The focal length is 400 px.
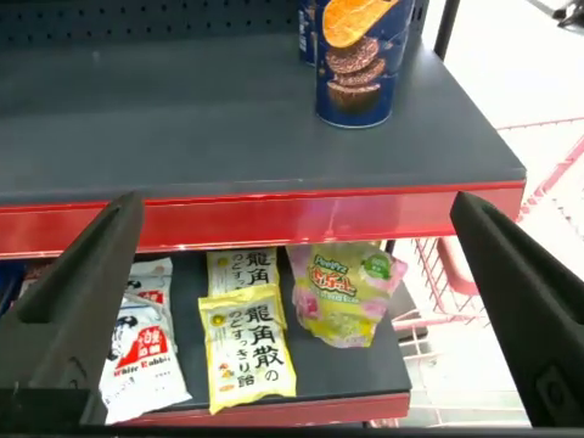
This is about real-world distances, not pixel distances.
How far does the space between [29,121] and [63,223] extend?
137 millimetres

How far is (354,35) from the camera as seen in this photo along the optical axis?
1.077 ft

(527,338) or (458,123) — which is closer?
(527,338)

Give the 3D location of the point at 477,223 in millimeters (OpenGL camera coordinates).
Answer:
(50, -1, -112)

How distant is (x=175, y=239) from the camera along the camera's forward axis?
1.079 ft

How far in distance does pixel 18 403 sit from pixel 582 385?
94 millimetres

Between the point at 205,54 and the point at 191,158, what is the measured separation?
219mm

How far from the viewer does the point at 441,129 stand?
39.5 cm

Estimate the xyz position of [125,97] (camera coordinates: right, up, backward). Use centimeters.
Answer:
(-17.4, 12.7, -40.6)

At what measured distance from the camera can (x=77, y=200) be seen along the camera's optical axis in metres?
0.30

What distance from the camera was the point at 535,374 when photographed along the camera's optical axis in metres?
0.09

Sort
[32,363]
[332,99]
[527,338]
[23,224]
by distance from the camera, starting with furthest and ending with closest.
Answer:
[332,99], [23,224], [527,338], [32,363]

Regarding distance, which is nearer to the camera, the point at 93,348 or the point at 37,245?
the point at 93,348

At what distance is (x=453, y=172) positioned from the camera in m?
0.36

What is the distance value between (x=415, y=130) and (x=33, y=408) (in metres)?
0.39

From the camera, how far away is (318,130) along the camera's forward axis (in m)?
0.39

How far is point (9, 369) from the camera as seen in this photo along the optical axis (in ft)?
0.21

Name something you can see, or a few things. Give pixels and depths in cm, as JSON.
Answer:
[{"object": "blue can", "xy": [358, 61], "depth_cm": 34.7}]
